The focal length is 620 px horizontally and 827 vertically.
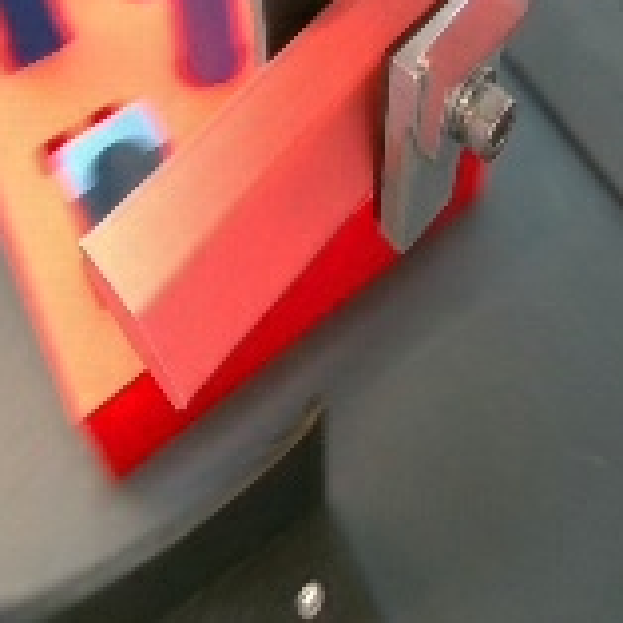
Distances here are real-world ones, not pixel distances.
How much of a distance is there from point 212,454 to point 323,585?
2.75 inches

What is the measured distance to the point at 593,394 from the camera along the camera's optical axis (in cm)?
29.8

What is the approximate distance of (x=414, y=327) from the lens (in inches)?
12.49

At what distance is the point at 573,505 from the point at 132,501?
197 mm

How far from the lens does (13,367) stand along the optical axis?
1.031 ft

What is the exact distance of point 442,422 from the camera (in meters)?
0.295

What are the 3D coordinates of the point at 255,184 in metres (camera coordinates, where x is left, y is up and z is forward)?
(0.010, 0.017, 0.109)

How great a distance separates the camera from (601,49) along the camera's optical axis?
1.145ft

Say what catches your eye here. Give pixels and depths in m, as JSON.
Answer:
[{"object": "board", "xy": [65, 255], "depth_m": 0.280}, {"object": "fixture", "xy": [204, 613], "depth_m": 0.256}]

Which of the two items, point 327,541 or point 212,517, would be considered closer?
point 212,517

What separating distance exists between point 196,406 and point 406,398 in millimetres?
100

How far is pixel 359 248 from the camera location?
305 millimetres

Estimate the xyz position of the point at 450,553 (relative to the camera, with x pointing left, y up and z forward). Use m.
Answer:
(-0.060, -0.078, 0.270)

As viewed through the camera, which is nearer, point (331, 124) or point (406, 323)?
point (331, 124)

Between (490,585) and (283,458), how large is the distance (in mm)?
105

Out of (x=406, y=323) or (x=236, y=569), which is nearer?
(x=236, y=569)

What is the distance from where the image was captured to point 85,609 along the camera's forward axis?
213mm

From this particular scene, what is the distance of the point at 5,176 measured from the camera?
30.1 cm
